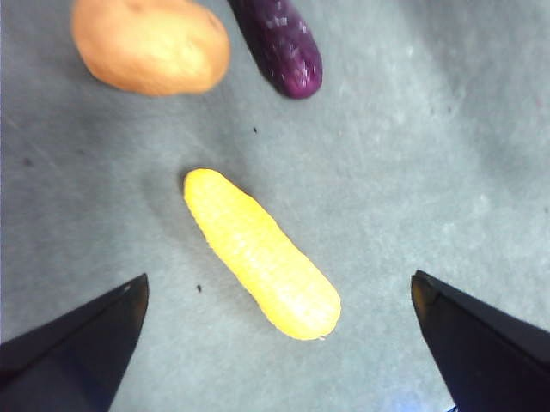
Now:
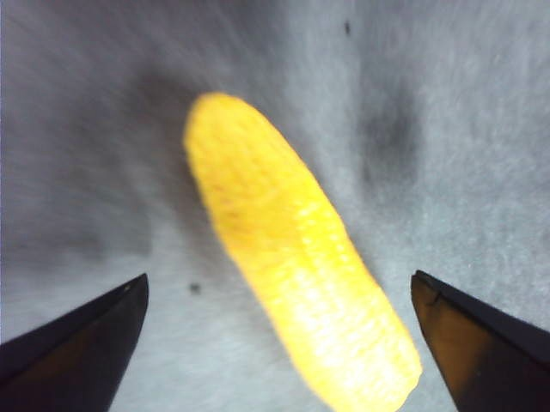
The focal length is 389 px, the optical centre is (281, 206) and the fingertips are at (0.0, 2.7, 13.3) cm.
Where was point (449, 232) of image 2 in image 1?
[343, 232]
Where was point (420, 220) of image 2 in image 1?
[323, 227]
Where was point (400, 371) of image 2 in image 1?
[327, 300]
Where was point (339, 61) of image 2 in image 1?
[255, 147]
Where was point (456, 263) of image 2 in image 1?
[353, 250]
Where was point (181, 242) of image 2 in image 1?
[186, 260]
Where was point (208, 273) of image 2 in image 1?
[205, 277]
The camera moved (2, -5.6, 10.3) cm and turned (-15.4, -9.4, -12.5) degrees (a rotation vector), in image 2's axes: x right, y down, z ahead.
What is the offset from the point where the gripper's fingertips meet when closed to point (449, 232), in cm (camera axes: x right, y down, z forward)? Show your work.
In image 1: (343, 232)
Lens distortion: small
Without the rotation = (343, 232) rotated by (15.4, 9.4, 12.5) degrees = (416, 147)
Parallax in y = 147 - 232 = -85 px
Pixels from centre = 147 - 206 = -59 px
Depth = (focal length * move down - pixels from centre * move ahead) / parallax = (389 * (-5.6) - (-59) * 10.3) / (-85) = (-2178.4 - (-607.7)) / (-85) = -1570.7 / (-85) = 18.5 cm
Right of the camera = (x - centre x) * depth / focal length = (449 - 281) * 18.5 / 389 = 8.0 cm
Down from the camera = (y - centre y) * depth / focal length = (232 - 206) * 18.5 / 389 = 1.2 cm
Offset = (right, down, depth) - fingertips = (8.0, 1.2, 18.5) - (0.0, 2.7, 13.3) = (8.0, -1.5, 5.2) cm
Between the fingers? no
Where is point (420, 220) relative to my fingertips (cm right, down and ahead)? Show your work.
In image 1: (323, 227)
Lens distortion: small
Without the rotation = (323, 227) rotated by (15.4, 9.4, 12.5) degrees = (397, 137)
Parallax in y = 137 - 220 = -83 px
Pixels from centre = 137 - 206 = -69 px
Depth = (focal length * move down - pixels from centre * move ahead) / parallax = (389 * (-5.6) - (-69) * 10.3) / (-83) = (-2178.4 - (-710.7)) / (-83) = -1467.7 / (-83) = 17.7 cm
Right of the camera = (x - centre x) * depth / focal length = (420 - 281) * 17.7 / 389 = 6.3 cm
Down from the camera = (y - centre y) * depth / focal length = (220 - 206) * 17.7 / 389 = 0.6 cm
Offset = (right, down, depth) - fingertips = (6.3, 0.6, 17.7) - (0.0, 2.7, 13.3) = (6.3, -2.1, 4.4) cm
Between the fingers? no
